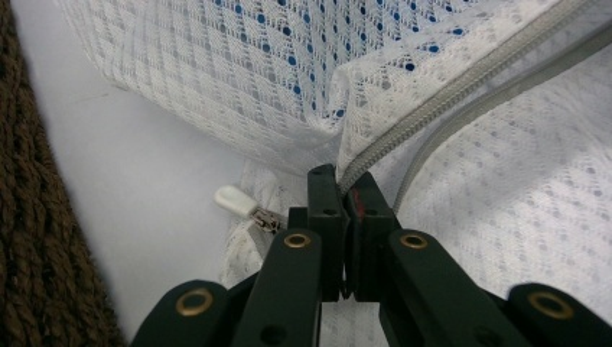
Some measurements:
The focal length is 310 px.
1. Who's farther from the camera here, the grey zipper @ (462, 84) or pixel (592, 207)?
Pixel (592, 207) is the farther one.
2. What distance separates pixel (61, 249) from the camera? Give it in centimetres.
Its depth is about 11.9 cm.
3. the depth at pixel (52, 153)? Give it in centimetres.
Looks like 16.3 cm.
